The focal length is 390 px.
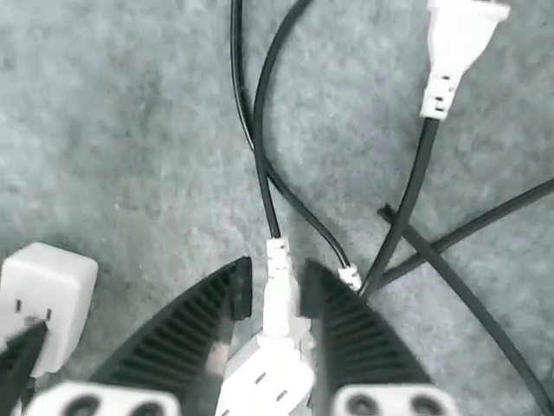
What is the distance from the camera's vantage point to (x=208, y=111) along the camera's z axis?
149mm

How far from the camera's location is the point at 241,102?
14.7 centimetres

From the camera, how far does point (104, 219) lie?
163 mm

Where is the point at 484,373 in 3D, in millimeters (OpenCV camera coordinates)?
(91, 75, 179)

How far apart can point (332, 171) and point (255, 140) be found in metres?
0.033

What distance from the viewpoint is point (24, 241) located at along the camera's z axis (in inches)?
6.57

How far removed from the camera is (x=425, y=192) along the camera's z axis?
0.511ft

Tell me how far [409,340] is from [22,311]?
0.530ft

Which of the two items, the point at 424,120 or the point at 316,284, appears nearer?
the point at 316,284

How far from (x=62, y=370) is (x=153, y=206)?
0.316ft

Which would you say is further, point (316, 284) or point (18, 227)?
point (18, 227)

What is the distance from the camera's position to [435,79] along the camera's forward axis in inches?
5.39

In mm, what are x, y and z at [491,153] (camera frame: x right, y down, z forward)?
(79, -21, 151)

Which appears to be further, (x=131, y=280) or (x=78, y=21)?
(x=131, y=280)

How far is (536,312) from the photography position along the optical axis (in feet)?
0.555

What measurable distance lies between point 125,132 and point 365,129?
3.66 inches

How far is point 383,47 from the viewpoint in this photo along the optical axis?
0.141 metres
